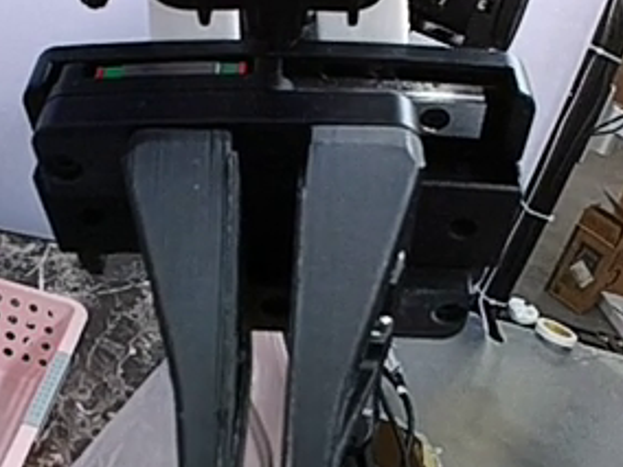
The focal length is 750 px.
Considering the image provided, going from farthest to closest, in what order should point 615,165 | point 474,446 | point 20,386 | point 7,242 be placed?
point 615,165, point 7,242, point 474,446, point 20,386

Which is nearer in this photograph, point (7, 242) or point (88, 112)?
point (88, 112)

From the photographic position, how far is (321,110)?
132 millimetres

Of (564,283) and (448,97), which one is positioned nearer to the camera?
(448,97)

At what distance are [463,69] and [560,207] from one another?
3501 millimetres

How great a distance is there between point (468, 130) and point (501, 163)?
1.1 cm

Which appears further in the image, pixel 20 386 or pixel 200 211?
pixel 20 386

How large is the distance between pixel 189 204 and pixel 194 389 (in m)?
0.03

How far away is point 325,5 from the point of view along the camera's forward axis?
10.8 cm

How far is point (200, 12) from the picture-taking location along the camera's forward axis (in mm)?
110

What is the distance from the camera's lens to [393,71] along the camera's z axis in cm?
14.7

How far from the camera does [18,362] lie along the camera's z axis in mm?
556

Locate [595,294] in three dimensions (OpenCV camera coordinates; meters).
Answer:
(1.304, 0.243, 3.289)

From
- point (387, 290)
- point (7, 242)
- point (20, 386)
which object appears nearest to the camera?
point (387, 290)

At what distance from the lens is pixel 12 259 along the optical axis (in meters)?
0.71

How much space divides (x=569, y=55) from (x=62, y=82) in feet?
2.50

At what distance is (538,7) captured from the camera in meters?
0.78

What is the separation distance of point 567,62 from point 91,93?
764 millimetres

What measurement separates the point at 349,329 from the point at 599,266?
3.40m

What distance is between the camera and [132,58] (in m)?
0.14

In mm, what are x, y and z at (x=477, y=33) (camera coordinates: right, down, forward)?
(114, -136, 496)

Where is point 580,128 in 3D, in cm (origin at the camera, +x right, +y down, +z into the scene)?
(30.7, -12.5, 82.3)

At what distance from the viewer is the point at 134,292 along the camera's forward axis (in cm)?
72.9
